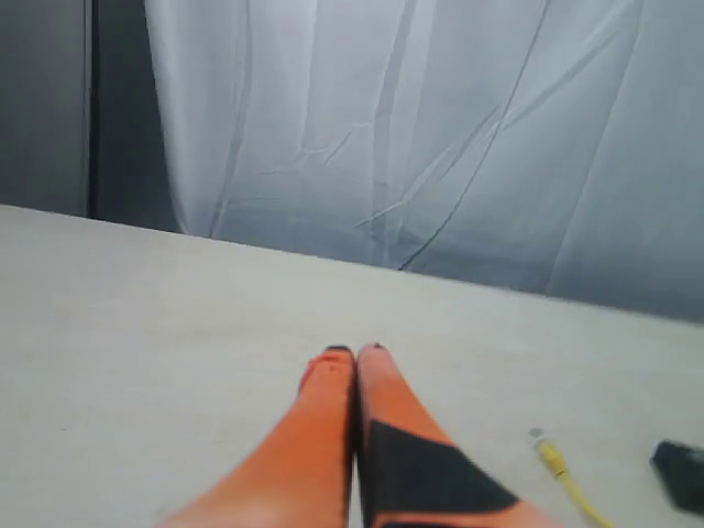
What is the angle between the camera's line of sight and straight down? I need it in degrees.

66 deg

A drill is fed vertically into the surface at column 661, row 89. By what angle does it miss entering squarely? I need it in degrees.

88 deg

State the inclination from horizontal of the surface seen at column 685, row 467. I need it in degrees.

9 deg

